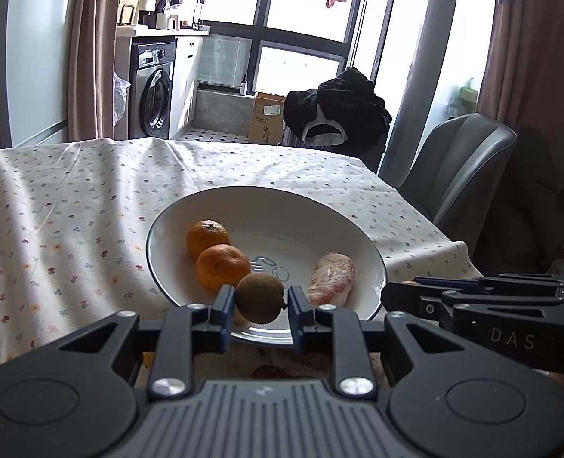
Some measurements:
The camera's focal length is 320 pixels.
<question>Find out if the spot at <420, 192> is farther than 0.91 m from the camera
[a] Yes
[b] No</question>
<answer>[a] Yes</answer>
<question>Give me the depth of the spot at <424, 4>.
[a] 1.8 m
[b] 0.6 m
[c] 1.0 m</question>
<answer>[c] 1.0 m</answer>
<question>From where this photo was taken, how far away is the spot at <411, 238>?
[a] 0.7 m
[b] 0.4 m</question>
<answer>[b] 0.4 m</answer>
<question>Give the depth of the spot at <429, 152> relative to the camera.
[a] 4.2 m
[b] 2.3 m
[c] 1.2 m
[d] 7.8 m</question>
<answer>[c] 1.2 m</answer>
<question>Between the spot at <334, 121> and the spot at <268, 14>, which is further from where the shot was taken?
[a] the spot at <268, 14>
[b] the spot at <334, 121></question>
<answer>[a] the spot at <268, 14></answer>
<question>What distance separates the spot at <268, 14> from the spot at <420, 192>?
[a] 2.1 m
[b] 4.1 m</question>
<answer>[a] 2.1 m</answer>
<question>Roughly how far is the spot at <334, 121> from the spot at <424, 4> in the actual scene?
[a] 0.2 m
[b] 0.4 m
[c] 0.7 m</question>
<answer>[c] 0.7 m</answer>
